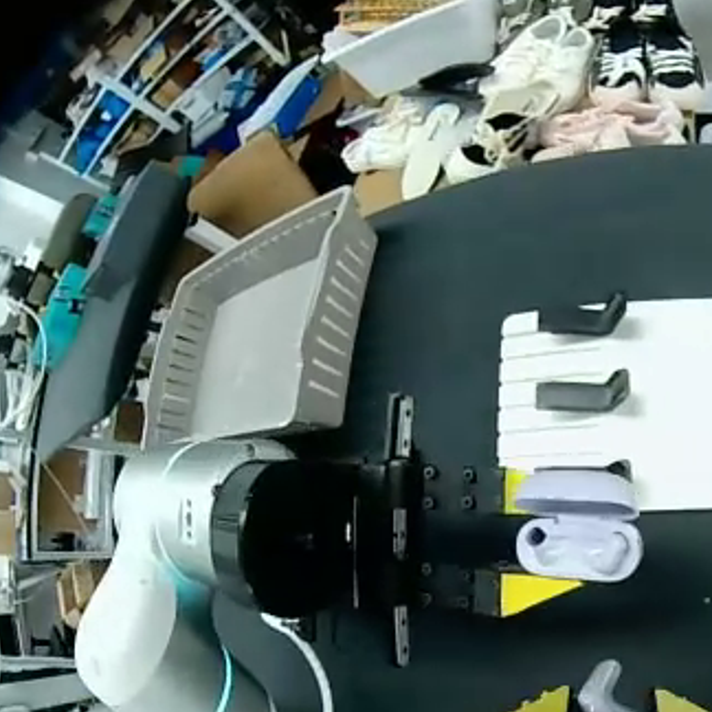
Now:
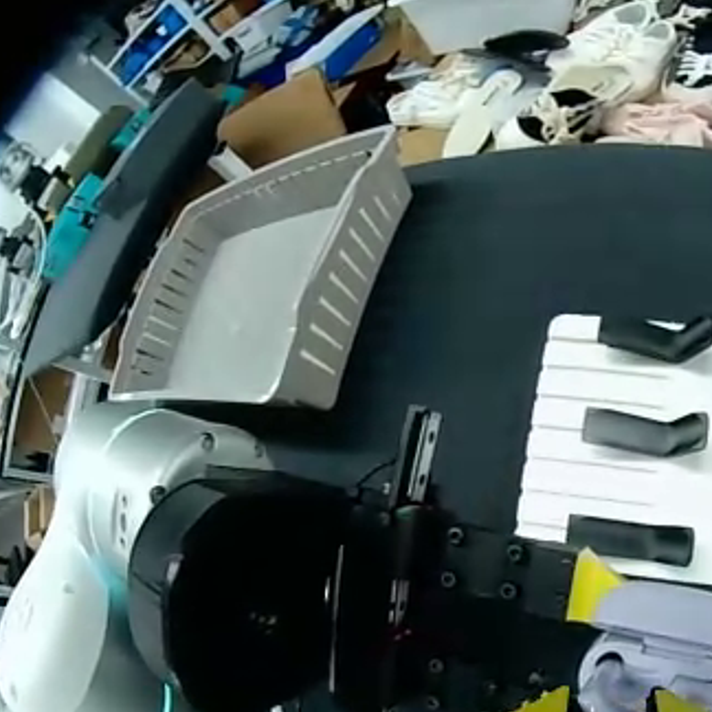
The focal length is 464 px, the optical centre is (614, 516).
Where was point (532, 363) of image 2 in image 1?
[494, 359]
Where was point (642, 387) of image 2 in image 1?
[581, 360]
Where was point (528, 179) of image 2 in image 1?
[473, 209]
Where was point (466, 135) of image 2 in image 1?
[420, 170]
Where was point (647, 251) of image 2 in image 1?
[573, 250]
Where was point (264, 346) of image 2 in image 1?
[275, 384]
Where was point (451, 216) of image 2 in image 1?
[412, 252]
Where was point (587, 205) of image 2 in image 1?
[521, 221]
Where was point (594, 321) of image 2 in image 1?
[534, 316]
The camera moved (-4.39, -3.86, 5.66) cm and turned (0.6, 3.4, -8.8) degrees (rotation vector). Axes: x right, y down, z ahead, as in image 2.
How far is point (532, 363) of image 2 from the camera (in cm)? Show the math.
Match in image 1: (494, 359)
Lens distortion: too large to triangulate
Depth by eye ≈ 29.2 cm
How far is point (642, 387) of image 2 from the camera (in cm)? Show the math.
Match in image 1: (581, 360)
Lens distortion: too large to triangulate
Depth by eye ≈ 27.6 cm
